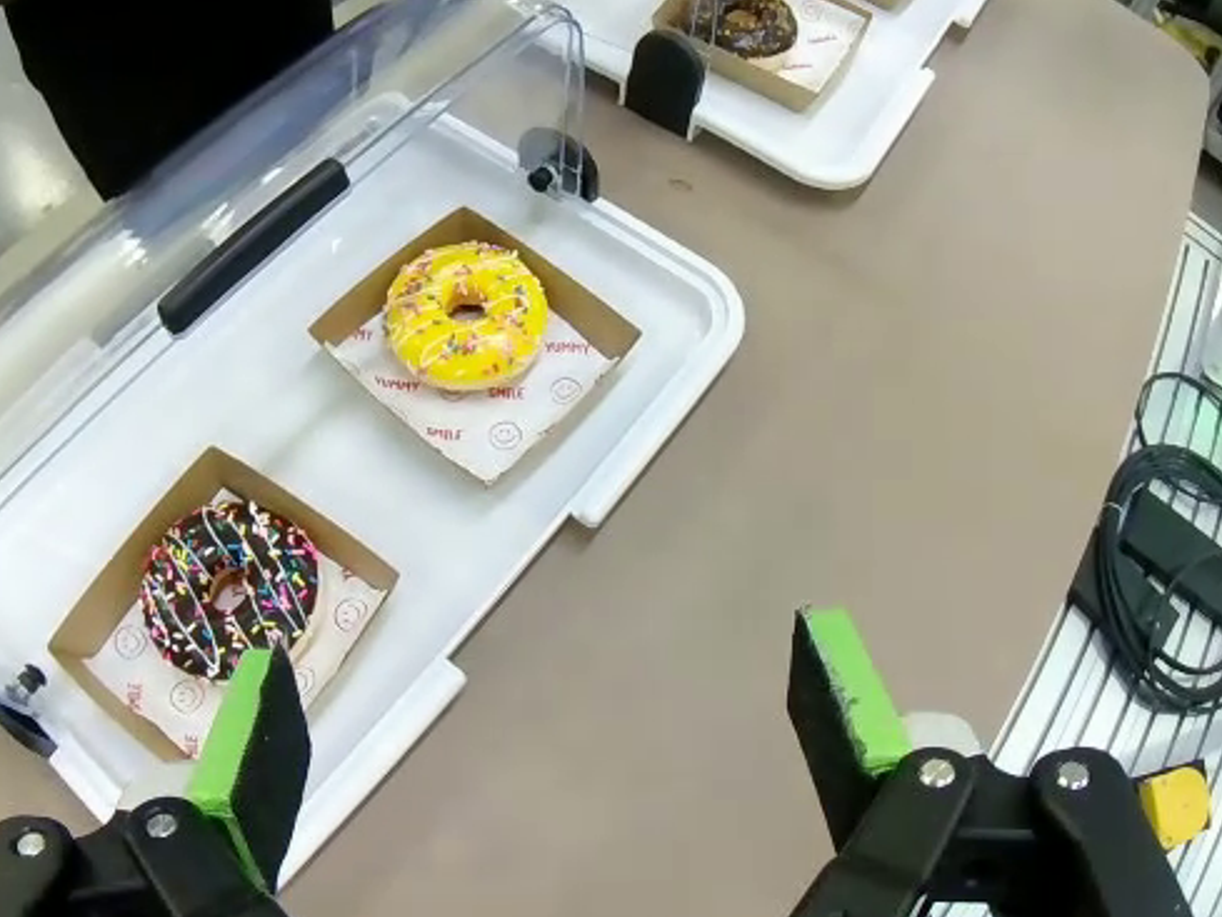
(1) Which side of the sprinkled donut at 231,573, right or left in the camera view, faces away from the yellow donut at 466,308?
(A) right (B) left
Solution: B
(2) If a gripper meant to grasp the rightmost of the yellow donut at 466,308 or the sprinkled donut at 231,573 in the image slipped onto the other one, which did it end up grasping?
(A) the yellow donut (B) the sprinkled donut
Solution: B
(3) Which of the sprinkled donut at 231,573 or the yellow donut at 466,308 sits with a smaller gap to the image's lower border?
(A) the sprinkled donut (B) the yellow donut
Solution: A
